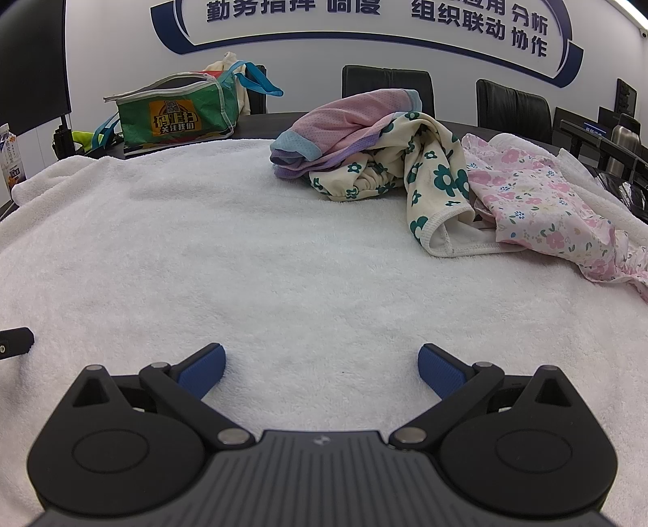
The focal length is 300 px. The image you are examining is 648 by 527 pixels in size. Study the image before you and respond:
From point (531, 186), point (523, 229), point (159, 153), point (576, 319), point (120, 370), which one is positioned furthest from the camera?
point (159, 153)

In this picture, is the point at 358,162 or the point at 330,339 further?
the point at 358,162

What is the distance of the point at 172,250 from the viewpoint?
0.768 ft

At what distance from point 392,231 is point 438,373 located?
160mm

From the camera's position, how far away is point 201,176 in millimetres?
362

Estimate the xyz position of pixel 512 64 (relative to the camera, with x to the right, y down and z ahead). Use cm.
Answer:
(168.0, -189.6, 181.5)

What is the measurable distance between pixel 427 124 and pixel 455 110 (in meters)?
2.54

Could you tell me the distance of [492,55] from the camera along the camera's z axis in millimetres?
1806

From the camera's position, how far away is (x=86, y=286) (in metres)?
0.20

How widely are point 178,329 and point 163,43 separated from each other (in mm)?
2902

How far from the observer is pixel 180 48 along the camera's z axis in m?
1.82

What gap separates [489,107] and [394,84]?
50.3 cm

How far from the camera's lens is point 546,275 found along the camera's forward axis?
0.21 m

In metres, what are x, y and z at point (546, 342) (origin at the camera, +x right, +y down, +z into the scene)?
(0.143, 0.043, 0.155)

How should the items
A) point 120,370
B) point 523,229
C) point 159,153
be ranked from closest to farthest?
1. point 120,370
2. point 523,229
3. point 159,153

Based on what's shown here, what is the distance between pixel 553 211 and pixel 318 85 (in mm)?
2430

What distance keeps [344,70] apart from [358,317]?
1.59 meters

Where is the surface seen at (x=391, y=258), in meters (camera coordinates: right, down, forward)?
(0.049, -0.013, 0.224)

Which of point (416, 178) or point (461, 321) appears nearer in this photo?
point (461, 321)

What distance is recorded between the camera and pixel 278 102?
2197 mm

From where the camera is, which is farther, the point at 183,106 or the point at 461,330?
the point at 183,106

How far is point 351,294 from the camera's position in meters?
0.19

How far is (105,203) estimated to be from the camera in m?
0.33
